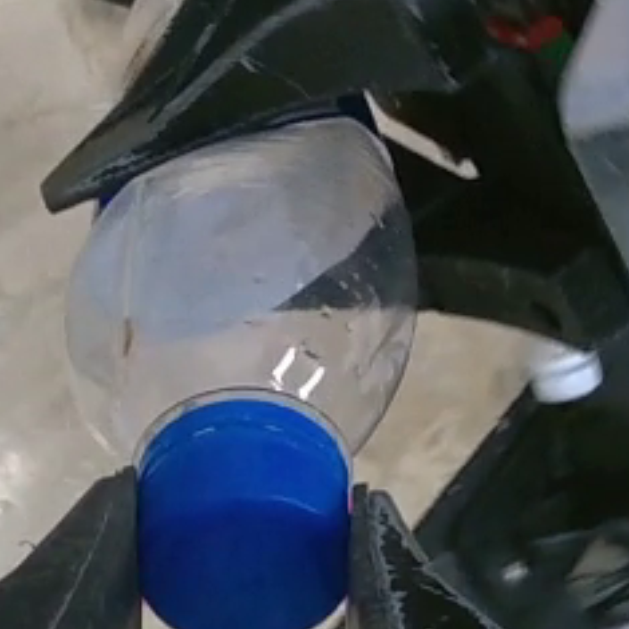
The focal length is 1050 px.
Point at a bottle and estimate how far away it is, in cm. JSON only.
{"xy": [239, 314], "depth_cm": 16.8}
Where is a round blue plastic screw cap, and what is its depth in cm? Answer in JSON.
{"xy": [244, 477], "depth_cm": 13.4}
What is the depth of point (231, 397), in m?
0.15
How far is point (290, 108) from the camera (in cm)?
19.9
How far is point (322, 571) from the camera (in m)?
0.14
